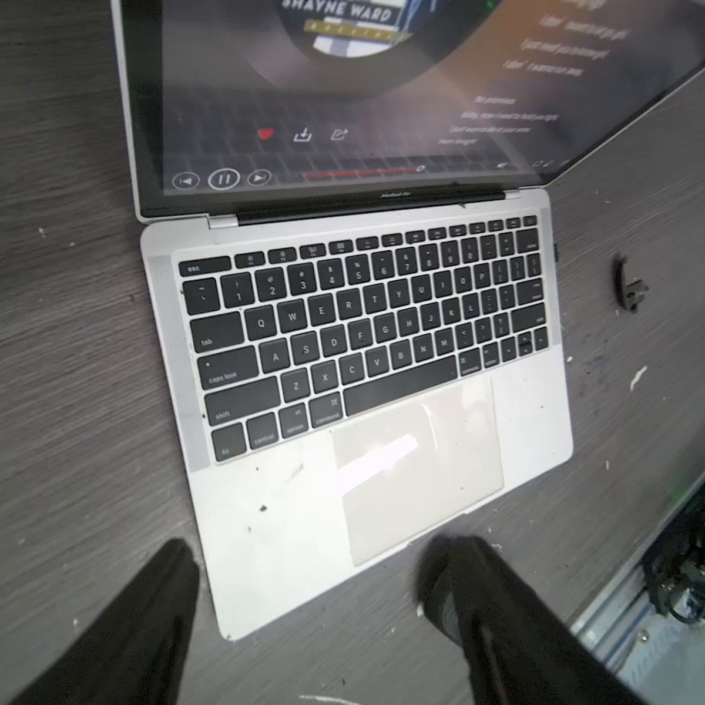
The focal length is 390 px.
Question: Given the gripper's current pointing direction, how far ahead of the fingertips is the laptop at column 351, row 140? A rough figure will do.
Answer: 14 centimetres

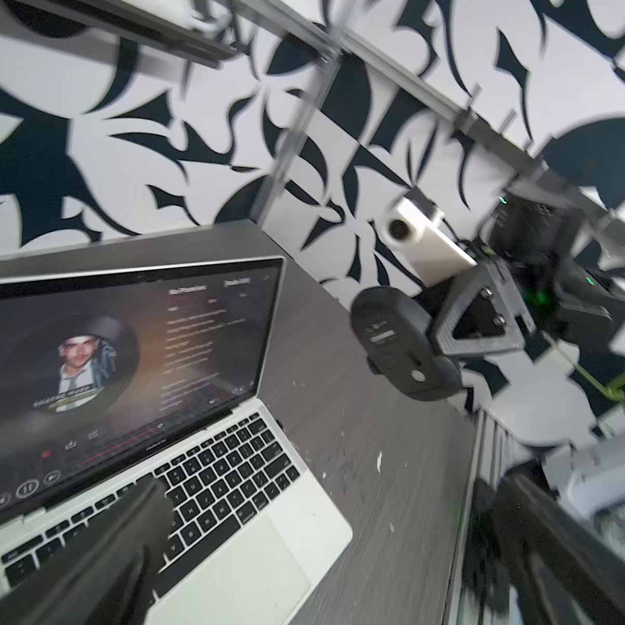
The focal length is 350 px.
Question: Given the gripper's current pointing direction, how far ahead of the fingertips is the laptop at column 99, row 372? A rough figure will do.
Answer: 18 centimetres

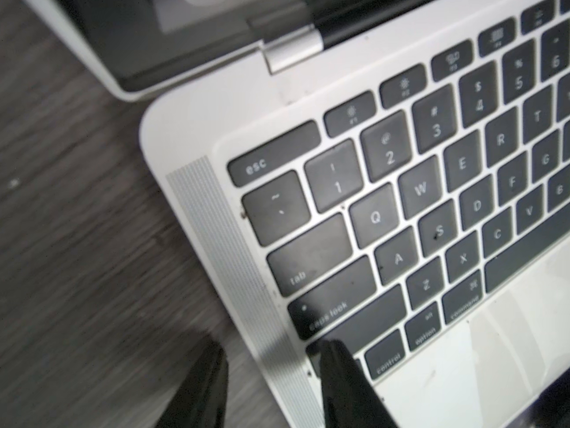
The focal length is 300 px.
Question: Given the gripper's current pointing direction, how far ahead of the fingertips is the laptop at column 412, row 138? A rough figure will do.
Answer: 3 centimetres

